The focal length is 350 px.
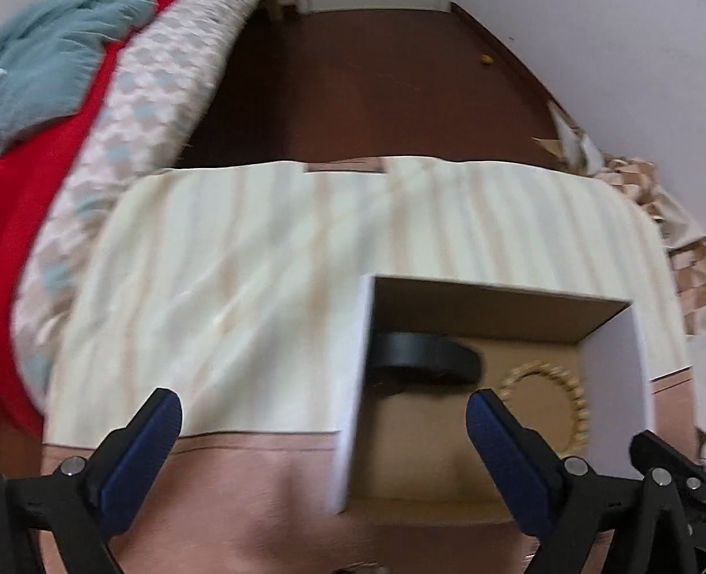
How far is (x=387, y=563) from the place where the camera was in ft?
0.548

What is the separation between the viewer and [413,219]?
281 millimetres

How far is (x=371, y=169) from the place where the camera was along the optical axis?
31.0cm

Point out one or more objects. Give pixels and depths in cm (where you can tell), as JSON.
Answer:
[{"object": "black wristband", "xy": [428, 353], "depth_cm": 18.1}, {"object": "open cardboard box", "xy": [354, 405], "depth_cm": 15.0}, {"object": "wooden bead bracelet", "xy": [549, 399]}]

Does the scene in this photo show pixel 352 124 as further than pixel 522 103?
No

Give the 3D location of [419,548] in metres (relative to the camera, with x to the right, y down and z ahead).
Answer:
(0.045, 0.160, 0.171)

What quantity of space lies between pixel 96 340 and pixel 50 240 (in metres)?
0.123

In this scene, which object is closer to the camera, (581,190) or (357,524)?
(357,524)

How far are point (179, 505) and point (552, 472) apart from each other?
0.706 feet

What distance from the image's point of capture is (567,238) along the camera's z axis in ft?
0.910

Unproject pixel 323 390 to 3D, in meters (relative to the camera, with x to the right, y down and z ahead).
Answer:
(-0.018, 0.066, 0.221)

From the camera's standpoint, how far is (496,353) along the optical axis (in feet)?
0.752

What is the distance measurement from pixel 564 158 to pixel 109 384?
0.907m

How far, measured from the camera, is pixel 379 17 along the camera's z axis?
5.098 feet

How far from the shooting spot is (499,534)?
6.78 inches

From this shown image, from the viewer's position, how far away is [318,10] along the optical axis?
162.4 centimetres

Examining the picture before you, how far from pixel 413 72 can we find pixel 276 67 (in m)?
0.570

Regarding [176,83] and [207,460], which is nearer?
[207,460]
